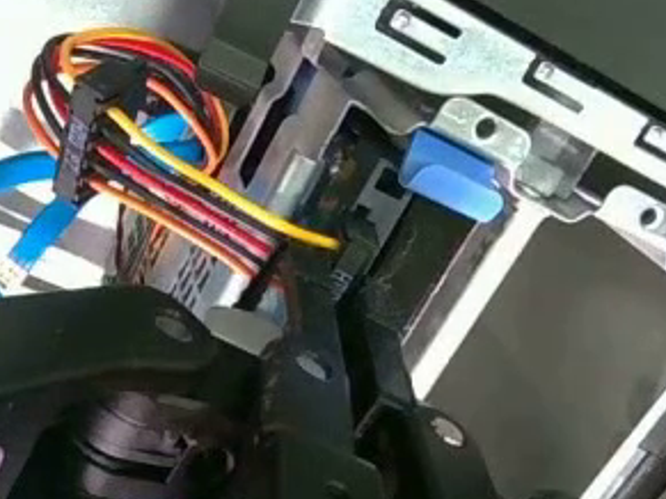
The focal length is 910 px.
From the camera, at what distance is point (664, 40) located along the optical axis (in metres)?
0.137

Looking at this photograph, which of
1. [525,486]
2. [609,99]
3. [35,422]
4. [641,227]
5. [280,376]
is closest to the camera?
[35,422]

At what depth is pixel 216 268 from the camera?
184 millimetres

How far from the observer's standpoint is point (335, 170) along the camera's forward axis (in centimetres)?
15.9

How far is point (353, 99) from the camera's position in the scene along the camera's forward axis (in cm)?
15.9

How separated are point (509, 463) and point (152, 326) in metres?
0.138

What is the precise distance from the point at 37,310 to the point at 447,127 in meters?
0.076

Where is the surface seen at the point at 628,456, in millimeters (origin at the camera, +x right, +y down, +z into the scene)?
(57, 40, 176)

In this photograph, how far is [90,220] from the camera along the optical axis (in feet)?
1.009

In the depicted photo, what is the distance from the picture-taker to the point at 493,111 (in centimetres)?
15.1

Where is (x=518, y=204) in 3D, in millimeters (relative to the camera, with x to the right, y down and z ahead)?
(32, -7, 165)

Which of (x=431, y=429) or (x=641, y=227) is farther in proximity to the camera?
(x=641, y=227)

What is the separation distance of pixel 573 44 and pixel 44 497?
0.310 ft

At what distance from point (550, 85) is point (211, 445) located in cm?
7.3

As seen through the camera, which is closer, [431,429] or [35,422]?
[35,422]

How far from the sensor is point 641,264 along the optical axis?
21.2cm

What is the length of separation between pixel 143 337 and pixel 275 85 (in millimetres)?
103

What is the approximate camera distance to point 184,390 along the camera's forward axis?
0.111m

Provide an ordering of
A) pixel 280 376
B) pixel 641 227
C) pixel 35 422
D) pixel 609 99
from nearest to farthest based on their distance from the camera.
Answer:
1. pixel 35 422
2. pixel 280 376
3. pixel 609 99
4. pixel 641 227

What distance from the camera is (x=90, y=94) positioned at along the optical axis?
14.8cm

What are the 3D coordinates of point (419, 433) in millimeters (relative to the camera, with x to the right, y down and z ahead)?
(12, 26, 127)

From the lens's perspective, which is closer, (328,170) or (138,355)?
(138,355)
